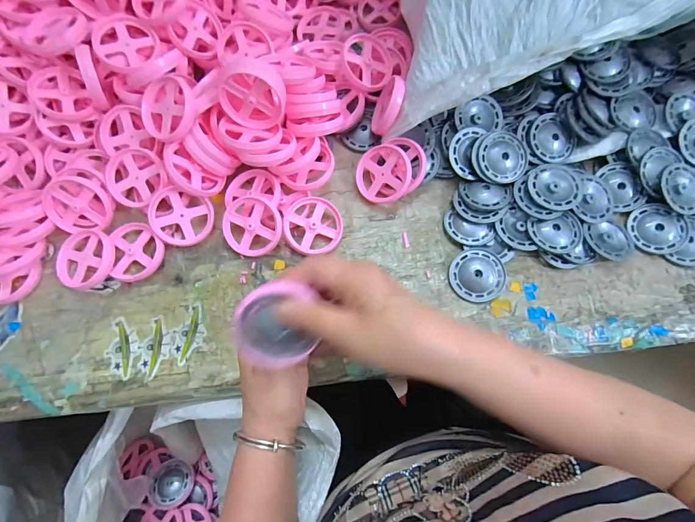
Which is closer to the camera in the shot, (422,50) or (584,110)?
(422,50)

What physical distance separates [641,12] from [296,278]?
409 millimetres

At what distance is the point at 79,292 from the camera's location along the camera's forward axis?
0.37 metres

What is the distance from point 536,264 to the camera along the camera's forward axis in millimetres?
384

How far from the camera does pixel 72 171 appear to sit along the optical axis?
39.5 cm

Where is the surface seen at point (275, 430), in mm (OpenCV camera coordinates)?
(-60, 141, 290)

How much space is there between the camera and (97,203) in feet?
1.26

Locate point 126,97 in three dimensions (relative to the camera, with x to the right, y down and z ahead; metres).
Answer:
(-0.242, -0.179, 0.381)

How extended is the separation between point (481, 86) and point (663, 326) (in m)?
0.31

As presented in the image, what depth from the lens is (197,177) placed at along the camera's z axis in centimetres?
37.5

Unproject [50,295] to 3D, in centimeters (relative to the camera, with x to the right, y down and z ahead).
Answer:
(-32.1, 3.7, 37.6)

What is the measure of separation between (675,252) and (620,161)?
116 millimetres

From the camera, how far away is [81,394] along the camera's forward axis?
13.43 inches

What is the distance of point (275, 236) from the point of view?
37.1cm

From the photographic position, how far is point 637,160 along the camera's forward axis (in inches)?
15.53

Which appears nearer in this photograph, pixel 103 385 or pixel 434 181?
pixel 103 385

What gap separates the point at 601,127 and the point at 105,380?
609mm

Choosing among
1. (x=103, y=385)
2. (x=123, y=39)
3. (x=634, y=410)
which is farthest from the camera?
(x=123, y=39)

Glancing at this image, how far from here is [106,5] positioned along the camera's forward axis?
0.39 metres

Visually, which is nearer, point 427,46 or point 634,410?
point 634,410

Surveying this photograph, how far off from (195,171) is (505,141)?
347mm

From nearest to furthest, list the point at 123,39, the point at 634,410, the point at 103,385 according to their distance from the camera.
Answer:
the point at 634,410 < the point at 103,385 < the point at 123,39

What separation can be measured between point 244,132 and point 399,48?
0.23 m
